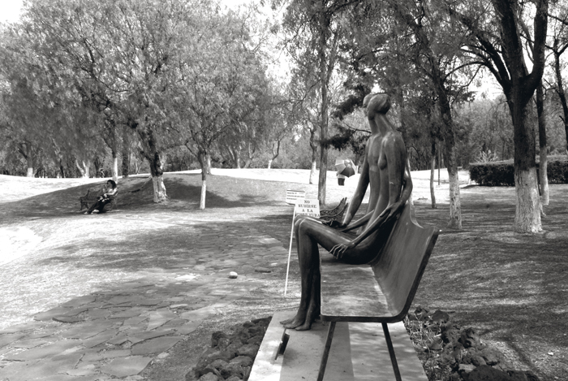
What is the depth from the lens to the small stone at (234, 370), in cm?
378.9
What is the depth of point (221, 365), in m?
3.896
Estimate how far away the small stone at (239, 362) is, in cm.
400.0
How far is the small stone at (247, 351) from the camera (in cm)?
424.0
